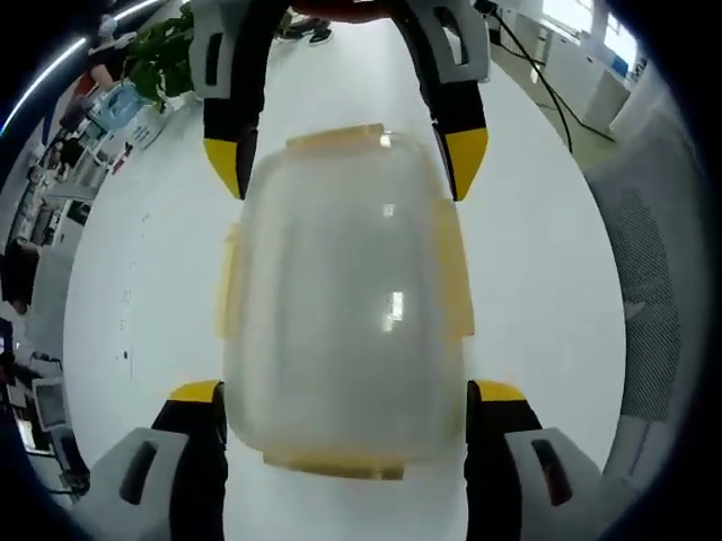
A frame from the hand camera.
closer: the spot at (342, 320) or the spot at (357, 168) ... the spot at (342, 320)
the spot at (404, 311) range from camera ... 16.2 cm
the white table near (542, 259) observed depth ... 15.4 cm
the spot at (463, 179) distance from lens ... 10.4 cm
